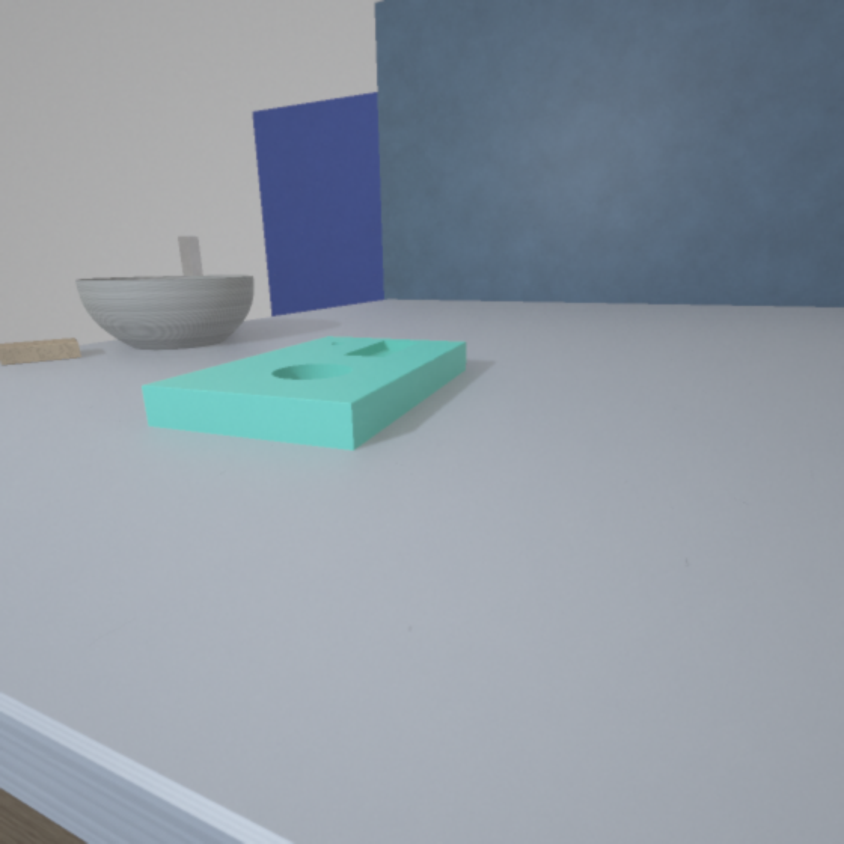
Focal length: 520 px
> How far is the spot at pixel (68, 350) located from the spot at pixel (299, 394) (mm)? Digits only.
365
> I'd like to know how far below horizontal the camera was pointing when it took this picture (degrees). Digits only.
17
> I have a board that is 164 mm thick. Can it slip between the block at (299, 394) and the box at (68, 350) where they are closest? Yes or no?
Yes
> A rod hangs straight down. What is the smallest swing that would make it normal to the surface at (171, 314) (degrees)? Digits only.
67
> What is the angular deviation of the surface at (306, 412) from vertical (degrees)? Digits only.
0
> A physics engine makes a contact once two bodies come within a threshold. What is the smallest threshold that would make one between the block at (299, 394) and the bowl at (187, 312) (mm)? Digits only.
146
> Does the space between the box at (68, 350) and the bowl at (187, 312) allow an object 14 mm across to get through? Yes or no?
Yes
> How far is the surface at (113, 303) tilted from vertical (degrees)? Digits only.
12
